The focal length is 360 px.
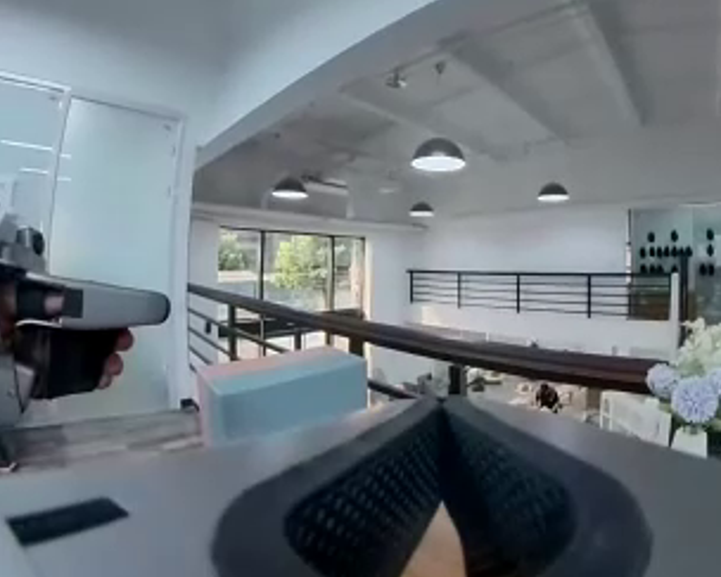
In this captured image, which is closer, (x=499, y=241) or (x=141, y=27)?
(x=141, y=27)

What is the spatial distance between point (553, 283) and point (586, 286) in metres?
0.641

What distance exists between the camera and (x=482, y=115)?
15.621 feet

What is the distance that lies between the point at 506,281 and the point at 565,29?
4915 millimetres

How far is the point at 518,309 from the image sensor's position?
21.425ft

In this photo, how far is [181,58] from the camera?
2.545 m

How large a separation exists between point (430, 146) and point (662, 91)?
370.9 centimetres

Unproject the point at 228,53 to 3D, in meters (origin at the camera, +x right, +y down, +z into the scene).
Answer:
(-1.177, -1.851, 2.581)

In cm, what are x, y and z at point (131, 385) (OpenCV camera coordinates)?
(-178.6, 78.5, 271.7)

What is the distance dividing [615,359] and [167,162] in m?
3.130

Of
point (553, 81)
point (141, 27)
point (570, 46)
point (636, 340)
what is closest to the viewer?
point (141, 27)

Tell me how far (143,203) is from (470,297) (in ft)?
20.250

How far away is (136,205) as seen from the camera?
2.604 meters

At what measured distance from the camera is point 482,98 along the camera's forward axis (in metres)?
4.271

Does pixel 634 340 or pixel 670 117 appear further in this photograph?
pixel 634 340

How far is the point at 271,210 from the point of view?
5.996 m

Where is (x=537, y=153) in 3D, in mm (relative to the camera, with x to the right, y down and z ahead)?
(3259, -2496, 5803)

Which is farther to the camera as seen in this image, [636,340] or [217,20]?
[636,340]

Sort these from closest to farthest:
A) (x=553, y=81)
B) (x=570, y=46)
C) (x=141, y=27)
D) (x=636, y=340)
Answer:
(x=141, y=27) < (x=570, y=46) < (x=553, y=81) < (x=636, y=340)

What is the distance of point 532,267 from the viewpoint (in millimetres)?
6362

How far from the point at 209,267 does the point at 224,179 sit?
4.810ft

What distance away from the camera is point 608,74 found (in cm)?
316.7

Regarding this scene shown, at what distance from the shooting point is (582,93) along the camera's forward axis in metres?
3.776
